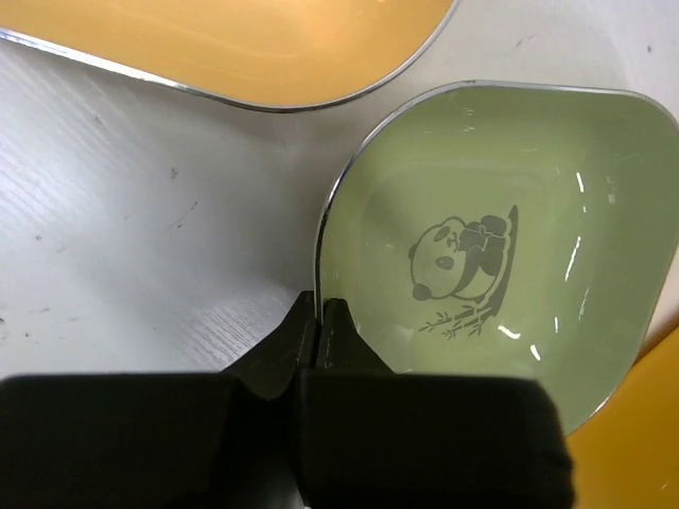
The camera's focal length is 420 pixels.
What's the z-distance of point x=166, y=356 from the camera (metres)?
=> 0.150 m
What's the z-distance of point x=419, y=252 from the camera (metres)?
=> 0.160 m
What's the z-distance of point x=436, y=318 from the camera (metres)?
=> 0.174 m
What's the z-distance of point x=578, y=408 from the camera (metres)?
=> 0.184 m
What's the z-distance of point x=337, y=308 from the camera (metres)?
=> 0.128 m
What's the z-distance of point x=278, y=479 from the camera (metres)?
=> 0.065 m
